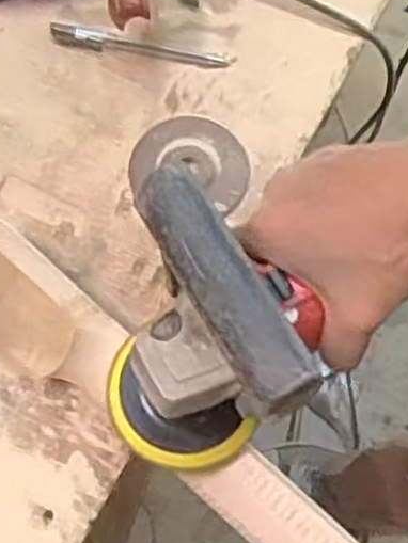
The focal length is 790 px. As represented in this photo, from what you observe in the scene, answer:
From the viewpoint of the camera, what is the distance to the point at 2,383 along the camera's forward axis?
54.8cm

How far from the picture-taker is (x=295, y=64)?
62.4cm

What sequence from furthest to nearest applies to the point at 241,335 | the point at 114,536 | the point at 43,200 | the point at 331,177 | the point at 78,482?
the point at 114,536
the point at 43,200
the point at 78,482
the point at 331,177
the point at 241,335

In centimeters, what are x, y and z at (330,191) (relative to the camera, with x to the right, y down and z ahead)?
(6.5, -4.1, 40.4)

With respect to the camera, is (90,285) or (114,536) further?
(114,536)

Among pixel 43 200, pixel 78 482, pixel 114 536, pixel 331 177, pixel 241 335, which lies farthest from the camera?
pixel 114 536

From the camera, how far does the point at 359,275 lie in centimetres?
39.4

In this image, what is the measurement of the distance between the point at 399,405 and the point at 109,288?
80.2cm

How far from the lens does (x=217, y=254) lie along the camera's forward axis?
1.165 feet

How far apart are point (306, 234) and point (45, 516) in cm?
26.9

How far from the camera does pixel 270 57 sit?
0.62m

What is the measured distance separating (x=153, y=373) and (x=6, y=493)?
0.570 feet

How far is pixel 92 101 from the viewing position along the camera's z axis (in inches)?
23.90

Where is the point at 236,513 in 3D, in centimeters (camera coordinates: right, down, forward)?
(2.0, 14.8, 49.0)

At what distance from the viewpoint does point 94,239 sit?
0.58 meters

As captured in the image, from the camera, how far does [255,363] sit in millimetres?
339

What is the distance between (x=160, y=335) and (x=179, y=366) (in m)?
0.02

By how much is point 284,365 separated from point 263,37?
370mm

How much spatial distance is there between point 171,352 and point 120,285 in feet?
0.51

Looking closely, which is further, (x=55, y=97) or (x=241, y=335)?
(x=55, y=97)

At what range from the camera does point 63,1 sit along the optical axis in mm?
632

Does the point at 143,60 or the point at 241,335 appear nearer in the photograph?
the point at 241,335

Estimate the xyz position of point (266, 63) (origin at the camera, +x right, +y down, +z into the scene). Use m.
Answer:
(0.050, -0.166, 0.621)
